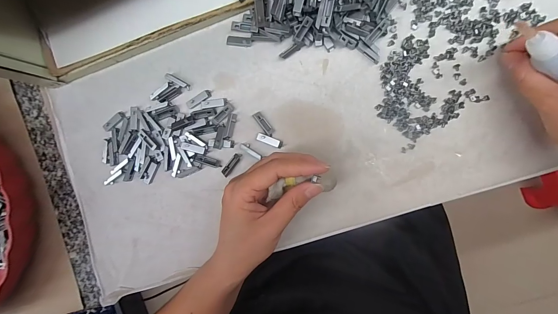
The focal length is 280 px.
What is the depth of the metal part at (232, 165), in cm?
27.5
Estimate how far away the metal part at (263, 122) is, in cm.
27.0
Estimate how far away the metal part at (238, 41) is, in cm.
26.9
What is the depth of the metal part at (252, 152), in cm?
27.2
